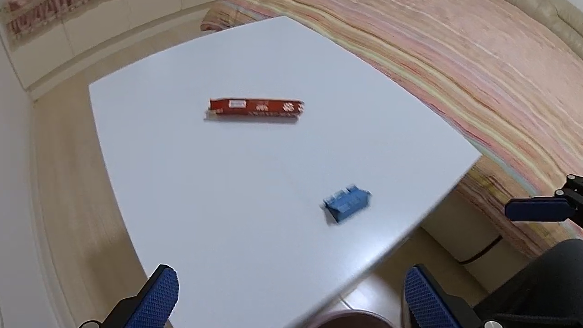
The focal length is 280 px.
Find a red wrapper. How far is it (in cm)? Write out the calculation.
Location: (231, 106)
Edge pixels: (209, 106), (303, 108)
Span in pixels = sqrt((303 - 209)^2 + (108 - 106)^2) = 94 px
Actual span ≈ 9.2 cm
Depth = focal length * actual span / span in pixels = 280 * 9.2 / 94 = 27.4 cm
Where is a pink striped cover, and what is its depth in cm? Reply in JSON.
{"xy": [467, 52], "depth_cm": 61.1}
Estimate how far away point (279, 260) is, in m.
0.19
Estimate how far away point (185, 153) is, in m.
0.24
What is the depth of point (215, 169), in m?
0.23
